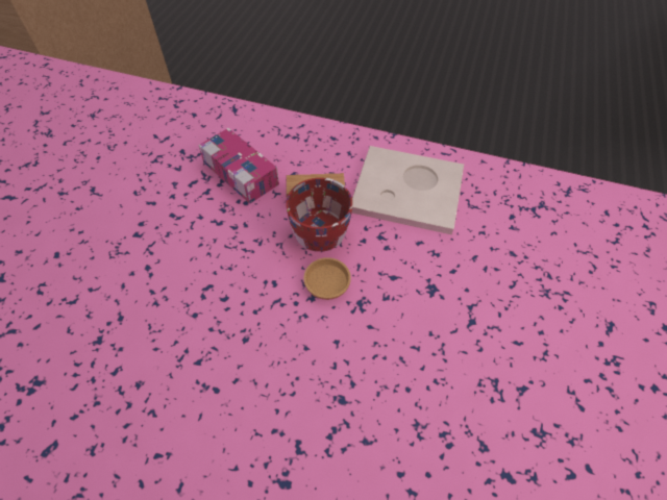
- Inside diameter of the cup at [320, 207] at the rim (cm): 7
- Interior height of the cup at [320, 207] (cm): 5
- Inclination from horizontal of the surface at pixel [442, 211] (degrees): 0
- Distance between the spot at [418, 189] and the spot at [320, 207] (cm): 14
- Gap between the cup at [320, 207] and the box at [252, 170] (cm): 6
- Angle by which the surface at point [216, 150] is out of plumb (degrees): 89
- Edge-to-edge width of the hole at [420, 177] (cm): 5
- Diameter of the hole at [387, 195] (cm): 2
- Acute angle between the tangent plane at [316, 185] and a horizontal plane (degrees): 87
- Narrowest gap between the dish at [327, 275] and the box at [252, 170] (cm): 13
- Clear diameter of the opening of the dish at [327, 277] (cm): 5
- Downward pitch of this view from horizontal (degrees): 55
